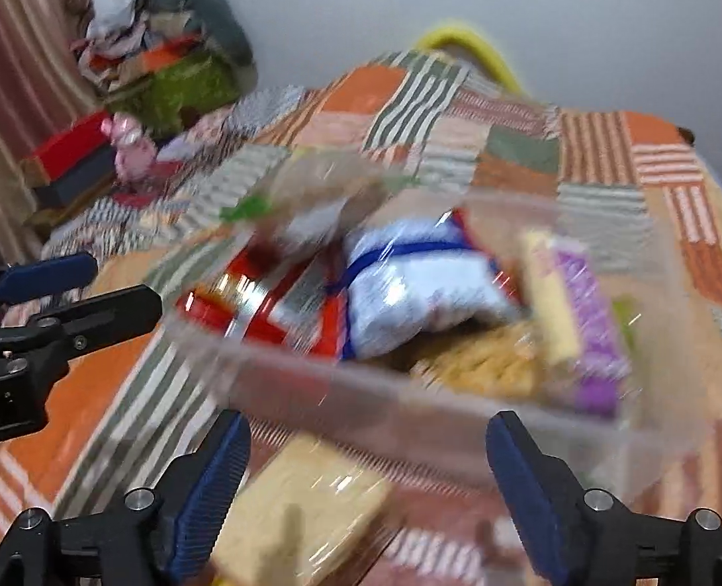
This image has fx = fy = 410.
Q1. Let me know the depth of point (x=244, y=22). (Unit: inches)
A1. Approx. 56.7 inches.

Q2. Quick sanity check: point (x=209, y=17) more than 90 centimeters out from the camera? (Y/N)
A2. Y.

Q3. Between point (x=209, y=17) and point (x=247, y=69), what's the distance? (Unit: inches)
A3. Approx. 12.9 inches.

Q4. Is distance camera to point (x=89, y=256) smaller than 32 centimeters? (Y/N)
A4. Y.

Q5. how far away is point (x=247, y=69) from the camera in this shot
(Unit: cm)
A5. Approx. 160.8 centimeters.

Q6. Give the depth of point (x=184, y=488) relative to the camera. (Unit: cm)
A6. Approx. 7.6 centimeters.

